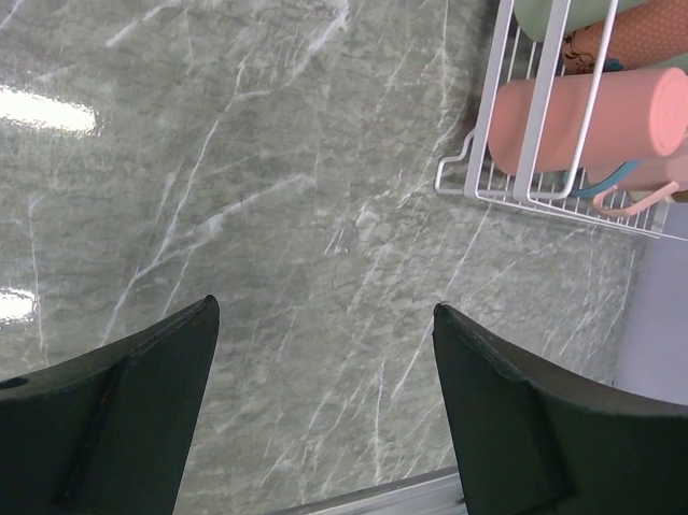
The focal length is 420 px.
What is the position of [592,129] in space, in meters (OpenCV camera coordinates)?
(0.184, -0.095, 0.310)

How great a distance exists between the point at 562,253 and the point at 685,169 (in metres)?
0.184

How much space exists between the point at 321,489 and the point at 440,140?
1.210 feet

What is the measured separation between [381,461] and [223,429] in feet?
0.636

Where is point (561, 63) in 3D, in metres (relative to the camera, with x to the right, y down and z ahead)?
(0.231, -0.206, 0.445)

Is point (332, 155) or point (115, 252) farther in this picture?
point (332, 155)

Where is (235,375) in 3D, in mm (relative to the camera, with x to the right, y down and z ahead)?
(-90, 98, 346)

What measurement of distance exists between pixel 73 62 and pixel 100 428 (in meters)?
0.259

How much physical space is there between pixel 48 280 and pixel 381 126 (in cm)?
28.2

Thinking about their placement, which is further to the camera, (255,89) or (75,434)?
(255,89)

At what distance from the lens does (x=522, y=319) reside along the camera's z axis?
546 millimetres

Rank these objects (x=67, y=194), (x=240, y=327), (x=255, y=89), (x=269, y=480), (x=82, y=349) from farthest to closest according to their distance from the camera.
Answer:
(x=269, y=480)
(x=240, y=327)
(x=255, y=89)
(x=82, y=349)
(x=67, y=194)

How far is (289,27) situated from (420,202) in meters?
0.195

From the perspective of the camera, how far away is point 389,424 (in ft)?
1.478

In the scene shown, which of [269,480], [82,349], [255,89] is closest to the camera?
[82,349]

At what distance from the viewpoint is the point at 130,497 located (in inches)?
3.53

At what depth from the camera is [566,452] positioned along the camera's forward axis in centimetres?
6.1

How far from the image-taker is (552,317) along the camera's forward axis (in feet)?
1.911

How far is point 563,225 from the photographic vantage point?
1.826 feet

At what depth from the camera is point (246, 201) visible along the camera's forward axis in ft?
1.066

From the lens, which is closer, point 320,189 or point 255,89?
point 255,89

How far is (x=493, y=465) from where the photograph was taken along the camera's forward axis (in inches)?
3.55

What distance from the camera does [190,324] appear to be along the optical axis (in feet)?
0.399
